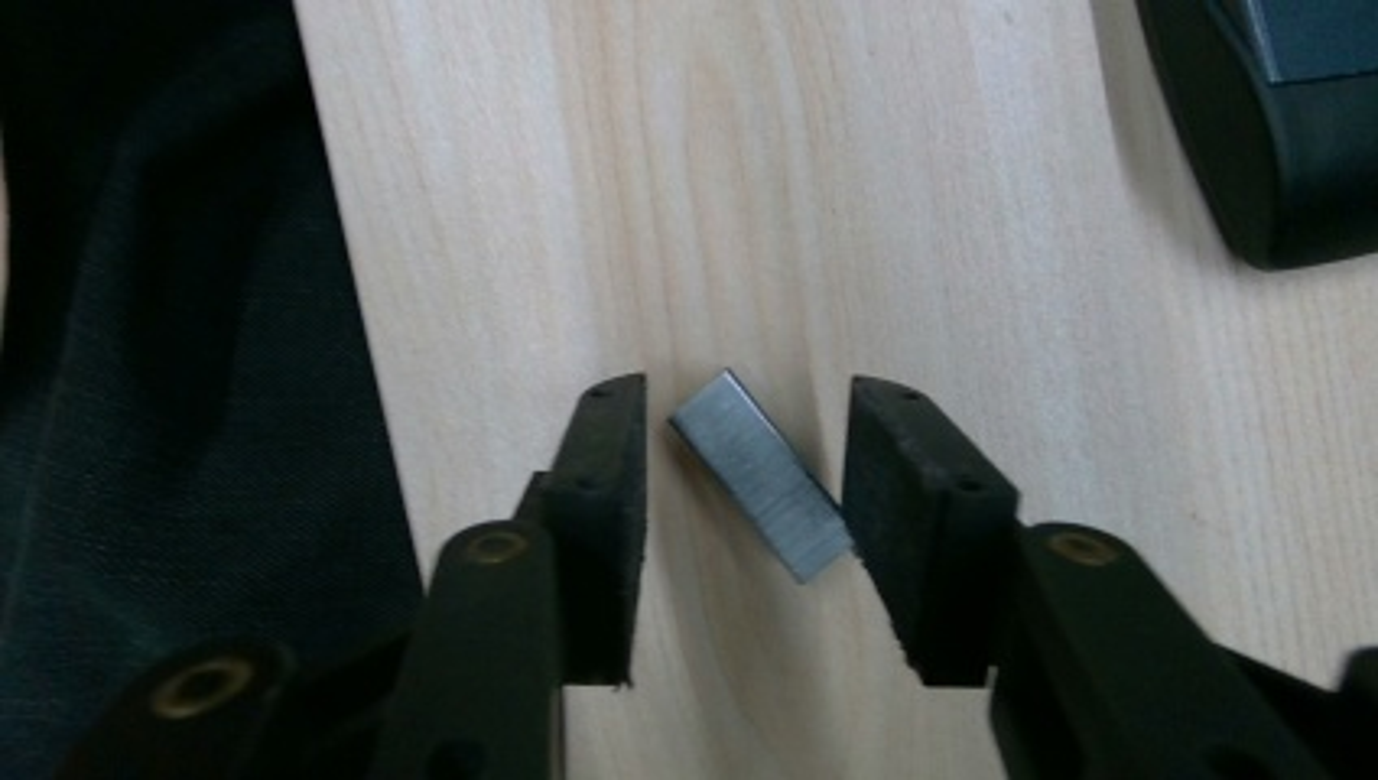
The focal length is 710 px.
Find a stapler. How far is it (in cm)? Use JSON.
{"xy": [1275, 125], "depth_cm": 9.9}
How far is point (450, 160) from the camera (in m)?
0.118
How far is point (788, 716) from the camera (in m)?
0.122
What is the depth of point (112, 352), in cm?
14.9
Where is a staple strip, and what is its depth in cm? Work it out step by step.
Position in the image: (758, 476)
Endpoints: (698, 393), (832, 561)
Span in pixels = √((832 - 698)² + (561 - 393)²) = 215 px
Physical span ≈ 3.4 cm
Distance = focal length · physical span / span in pixels = 710 · 3.4 / 215 = 11.2 cm
